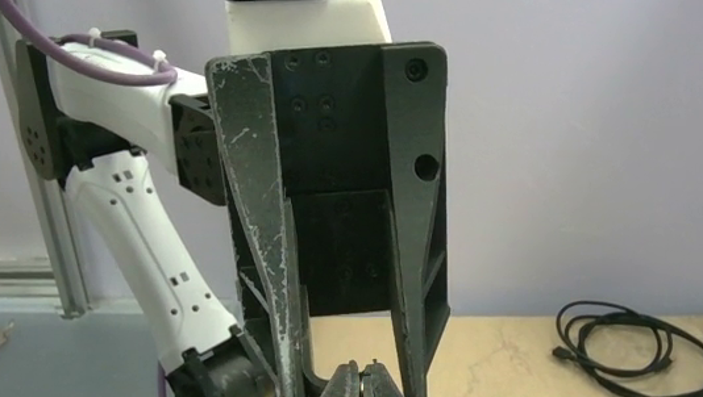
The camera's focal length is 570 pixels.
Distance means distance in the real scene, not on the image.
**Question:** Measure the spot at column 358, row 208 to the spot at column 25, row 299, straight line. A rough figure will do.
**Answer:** I get 78 centimeters.

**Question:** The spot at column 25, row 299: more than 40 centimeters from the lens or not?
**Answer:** Yes.

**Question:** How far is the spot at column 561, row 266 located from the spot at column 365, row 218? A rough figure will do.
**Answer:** I get 66 centimeters.

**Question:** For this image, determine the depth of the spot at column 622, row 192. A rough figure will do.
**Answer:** Around 76 centimeters.

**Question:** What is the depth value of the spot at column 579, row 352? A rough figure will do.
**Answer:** Its depth is about 70 centimeters.

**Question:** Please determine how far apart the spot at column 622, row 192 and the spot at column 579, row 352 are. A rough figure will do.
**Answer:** Just about 22 centimeters.

